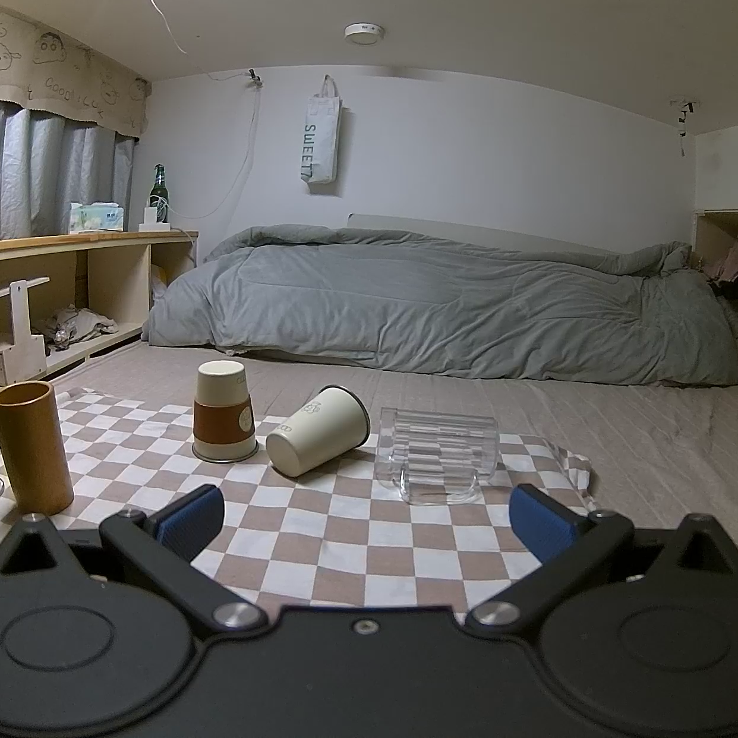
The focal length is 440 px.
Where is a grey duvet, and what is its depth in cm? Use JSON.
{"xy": [375, 299], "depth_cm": 118.8}
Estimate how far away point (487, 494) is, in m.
0.461
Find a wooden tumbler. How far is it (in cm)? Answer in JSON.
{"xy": [22, 409], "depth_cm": 30.1}
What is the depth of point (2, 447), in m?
0.305
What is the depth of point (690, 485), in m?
0.609
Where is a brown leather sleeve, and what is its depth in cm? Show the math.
Position in the image: (220, 425)
Edge pixels: (221, 406), (224, 445)
Span in pixels = √((224 − 221)² + (445 − 406)²) = 39 px
Real span ≈ 4.5 cm
Depth = focal length × real span / span in pixels = 440 × 4.5 / 39 = 50.8 cm
